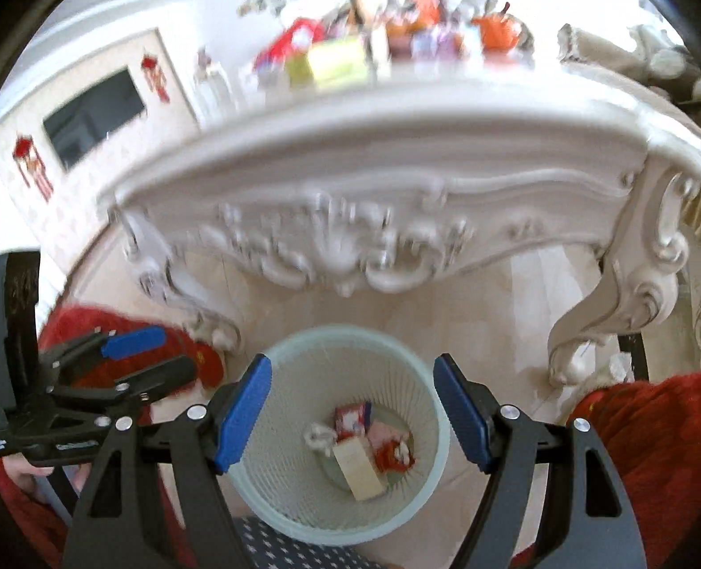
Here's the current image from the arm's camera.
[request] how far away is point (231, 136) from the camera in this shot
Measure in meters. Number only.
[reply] 0.154
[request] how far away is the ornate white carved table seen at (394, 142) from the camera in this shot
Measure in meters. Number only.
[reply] 0.154
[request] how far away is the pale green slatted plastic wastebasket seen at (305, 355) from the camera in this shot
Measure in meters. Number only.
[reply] 0.343
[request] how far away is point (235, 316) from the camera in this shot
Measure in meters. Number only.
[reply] 0.556
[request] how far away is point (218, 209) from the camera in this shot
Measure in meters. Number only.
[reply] 0.259
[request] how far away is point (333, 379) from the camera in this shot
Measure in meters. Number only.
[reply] 0.392
